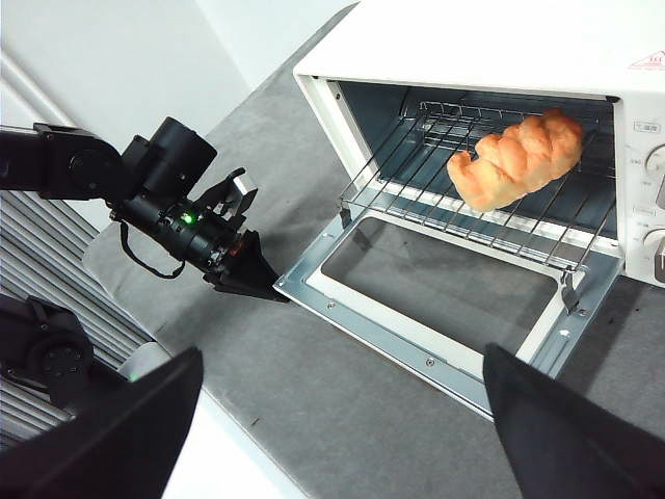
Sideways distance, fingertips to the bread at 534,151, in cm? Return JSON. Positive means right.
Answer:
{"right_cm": 15.0}
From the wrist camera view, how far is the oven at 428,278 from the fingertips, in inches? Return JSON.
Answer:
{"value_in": 14.8}
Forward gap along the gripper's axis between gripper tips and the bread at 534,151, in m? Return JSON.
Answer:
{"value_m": 0.264}
